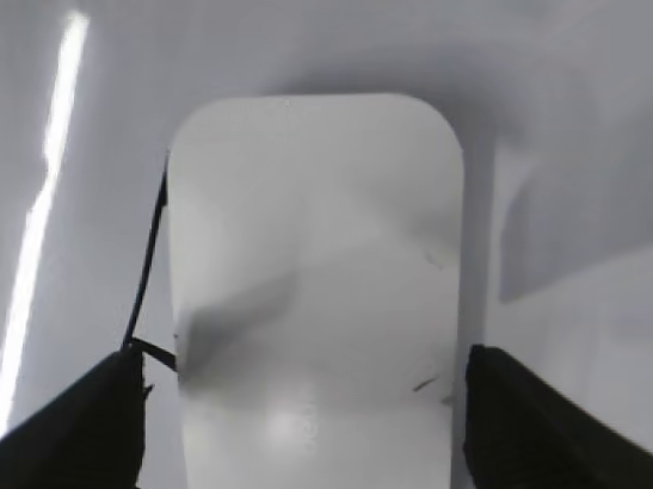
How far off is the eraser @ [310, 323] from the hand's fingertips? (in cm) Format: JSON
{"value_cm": 1.3}
